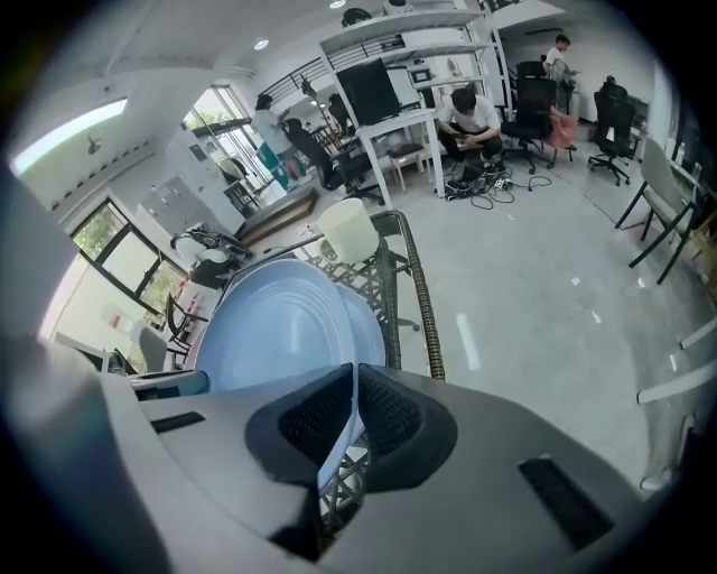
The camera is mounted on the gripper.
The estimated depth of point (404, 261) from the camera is 0.293m.
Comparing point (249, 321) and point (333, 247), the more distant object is point (333, 247).
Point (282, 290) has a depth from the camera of 0.169m.
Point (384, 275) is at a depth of 0.283m.
